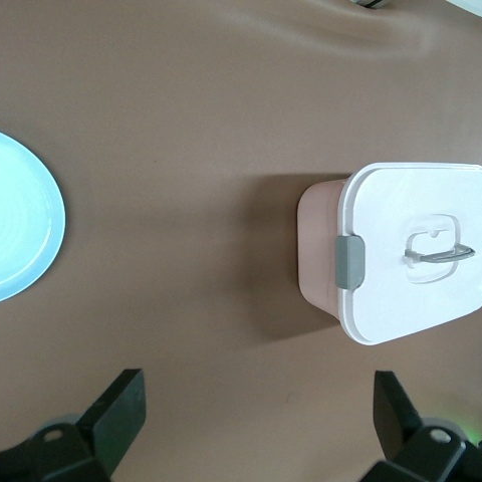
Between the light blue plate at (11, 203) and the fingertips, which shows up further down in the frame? The fingertips are further down in the frame.
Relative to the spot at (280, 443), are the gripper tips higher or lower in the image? In the image, the gripper tips appear higher than the spot at (280, 443).
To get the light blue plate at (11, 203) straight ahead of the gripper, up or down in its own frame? Go up.
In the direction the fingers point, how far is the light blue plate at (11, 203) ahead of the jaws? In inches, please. Approximately 9.8in.
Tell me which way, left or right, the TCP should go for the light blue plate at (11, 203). My answer: left.
